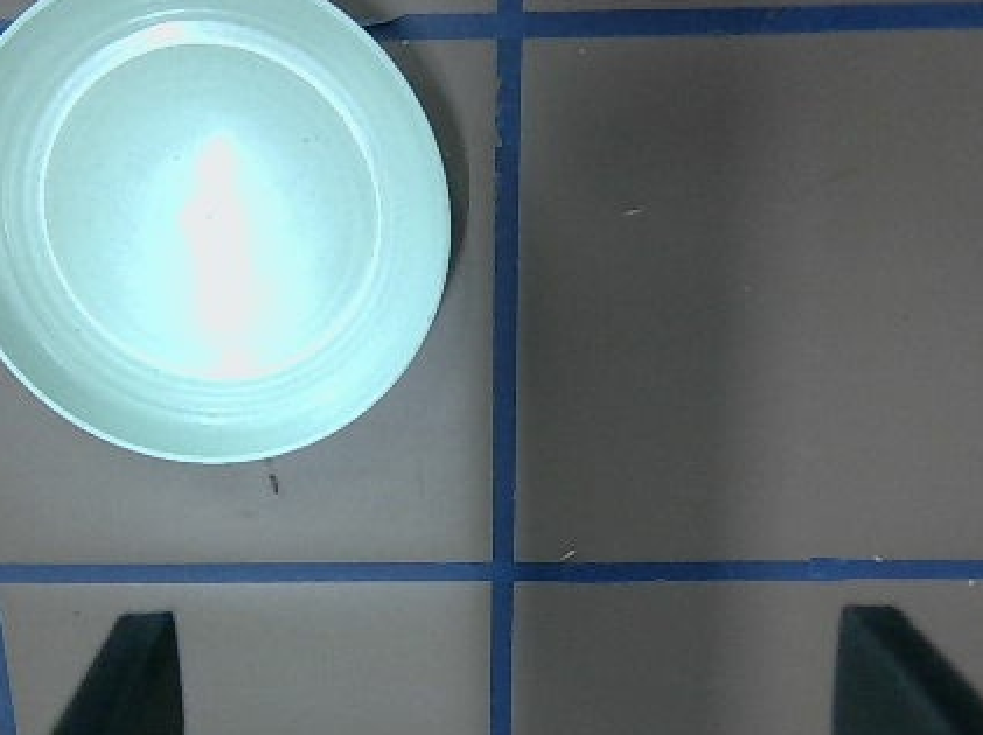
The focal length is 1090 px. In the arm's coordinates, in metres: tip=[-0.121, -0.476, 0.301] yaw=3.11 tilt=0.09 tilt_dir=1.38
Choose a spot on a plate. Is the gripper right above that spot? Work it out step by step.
Plate: pixel (199, 204)
Where the gripper would land: (480, 249)
Gap right in the picture ≈ -0.112 m
Gap up in the picture ≈ 0.022 m
Picture right, in the arm's axes = (cos(yaw), sin(yaw)) = (cos(3.11), sin(3.11)) = (-1.000, 0.032)
Picture up, in the arm's axes = (-sin(yaw), cos(yaw)) = (-0.032, -1.000)
Move = gap right × picture right + gap up × picture up = -0.112 × (-1.000, 0.032) + 0.022 × (-0.032, -1.000) = (0.111, -0.026) m
Target = tip + move = (-0.121, -0.476) + (0.111, -0.026) = (-0.010, -0.502) m
Length of the move = √(0.111² + (-0.026)²) = 0.114 m
Lined up (within 0.02 m)? 0.114 ≥ 0.02, so no
